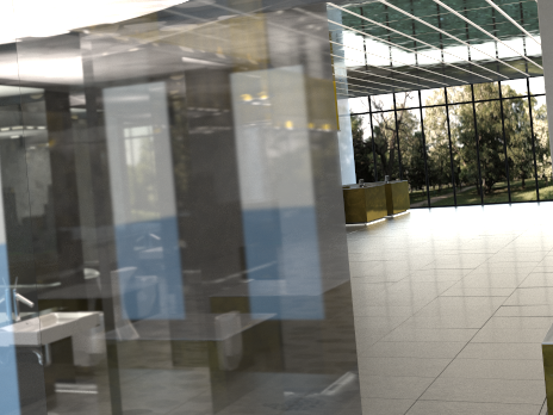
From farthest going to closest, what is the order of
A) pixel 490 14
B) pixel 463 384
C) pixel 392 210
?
pixel 392 210 → pixel 490 14 → pixel 463 384

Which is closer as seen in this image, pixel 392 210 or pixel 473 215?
pixel 473 215

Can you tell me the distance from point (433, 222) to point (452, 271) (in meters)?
18.1

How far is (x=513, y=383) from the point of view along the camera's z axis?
40.6ft

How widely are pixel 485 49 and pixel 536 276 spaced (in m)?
15.0

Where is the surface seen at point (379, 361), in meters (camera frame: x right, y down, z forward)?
(1.22, 1.98, 13.92)

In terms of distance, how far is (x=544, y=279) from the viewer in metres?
21.9

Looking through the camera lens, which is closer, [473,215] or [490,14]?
[490,14]

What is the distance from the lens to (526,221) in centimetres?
3952

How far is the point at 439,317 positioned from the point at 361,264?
965cm

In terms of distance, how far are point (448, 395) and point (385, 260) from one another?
15.9 meters

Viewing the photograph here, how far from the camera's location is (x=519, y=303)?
18698 millimetres

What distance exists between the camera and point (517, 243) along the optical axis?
99.7 ft

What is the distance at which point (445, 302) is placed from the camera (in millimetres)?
19292

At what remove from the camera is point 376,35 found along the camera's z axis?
28.5 m

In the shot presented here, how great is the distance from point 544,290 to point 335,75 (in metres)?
21.2

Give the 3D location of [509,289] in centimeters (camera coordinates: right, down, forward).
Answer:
(410, 149, 2069)

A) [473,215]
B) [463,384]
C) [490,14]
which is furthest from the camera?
[473,215]

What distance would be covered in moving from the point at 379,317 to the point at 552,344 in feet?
31.3

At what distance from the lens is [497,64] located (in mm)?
43021

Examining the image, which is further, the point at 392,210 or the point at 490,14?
the point at 392,210

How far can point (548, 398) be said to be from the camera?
8304 mm

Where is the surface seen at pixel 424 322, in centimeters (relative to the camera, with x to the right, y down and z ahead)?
(217, 178, 1707)
